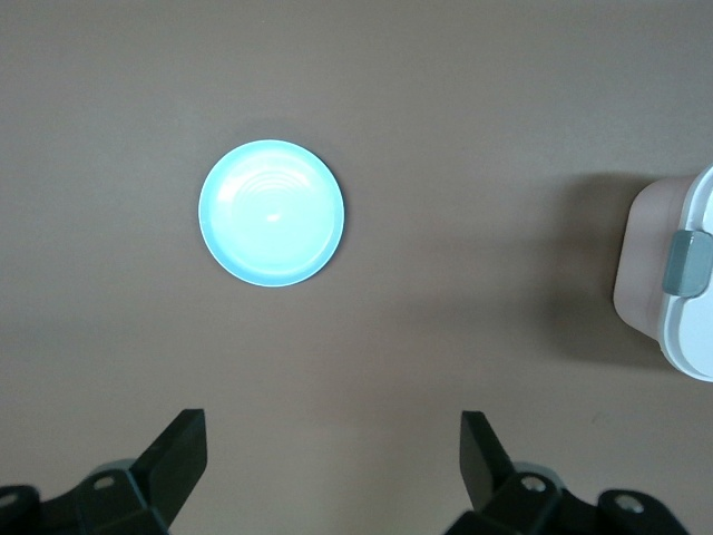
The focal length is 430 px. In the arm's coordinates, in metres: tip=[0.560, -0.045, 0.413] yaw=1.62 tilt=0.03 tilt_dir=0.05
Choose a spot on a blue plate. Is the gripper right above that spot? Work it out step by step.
Blue plate: pixel (271, 205)
Where the gripper would land: (352, 281)
Offset right in the image ≈ -0.102 m
Offset up in the image ≈ 0.103 m
Image right, in the arm's axes = (cos(yaw), sin(yaw)) = (cos(1.62), sin(1.62)) = (-0.049, 0.999)
Image up, in the arm's axes = (-sin(yaw), cos(yaw)) = (-0.999, -0.049)
Move = offset right · image right + offset up · image up = -0.102 · (-0.049, 0.999) + 0.103 · (-0.999, -0.049) = (-0.098, -0.107) m
Goal = tip + move = (0.560, -0.045) + (-0.098, -0.107) = (0.462, -0.152) m
Distance to move = √((-0.098)² + (-0.107)²) = 0.145 m
Lined up (within 0.02 m)? 0.145 ≥ 0.02, so no
